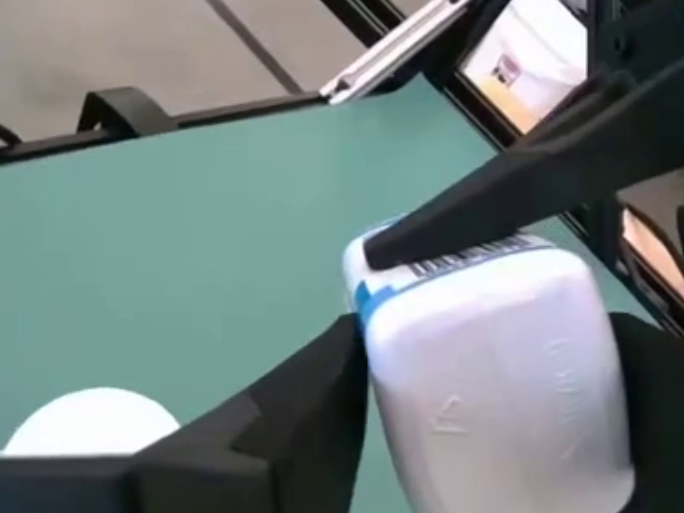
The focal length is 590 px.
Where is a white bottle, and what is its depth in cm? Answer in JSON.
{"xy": [492, 352], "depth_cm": 8.7}
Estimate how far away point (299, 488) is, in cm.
6.7
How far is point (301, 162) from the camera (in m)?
0.364
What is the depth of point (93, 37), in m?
1.560
